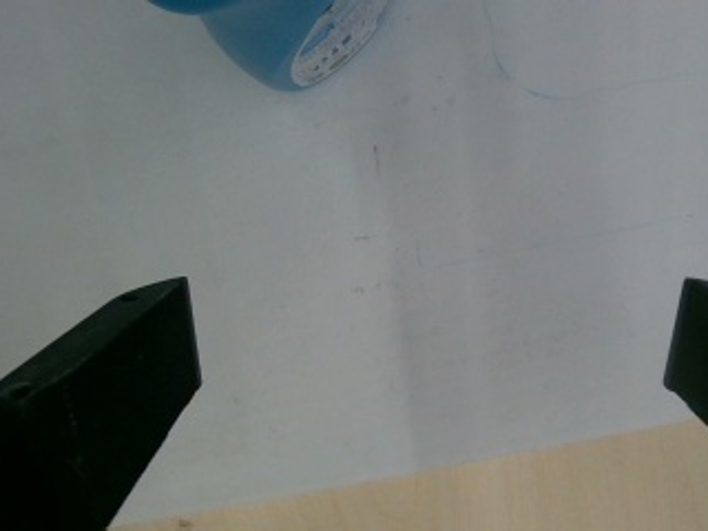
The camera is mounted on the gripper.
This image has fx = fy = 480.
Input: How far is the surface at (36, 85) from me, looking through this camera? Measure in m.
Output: approximately 0.230 metres
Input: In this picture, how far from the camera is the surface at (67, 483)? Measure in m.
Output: approximately 0.063 metres
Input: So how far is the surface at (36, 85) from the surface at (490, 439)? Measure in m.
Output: approximately 0.293 metres
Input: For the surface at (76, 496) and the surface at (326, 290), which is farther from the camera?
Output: the surface at (326, 290)
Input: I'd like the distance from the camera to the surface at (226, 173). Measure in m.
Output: approximately 0.239 metres
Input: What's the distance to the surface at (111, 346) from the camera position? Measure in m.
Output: approximately 0.071 metres
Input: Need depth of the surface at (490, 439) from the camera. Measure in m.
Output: approximately 0.273 metres
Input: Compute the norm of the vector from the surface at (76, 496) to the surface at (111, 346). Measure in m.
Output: approximately 0.020 metres
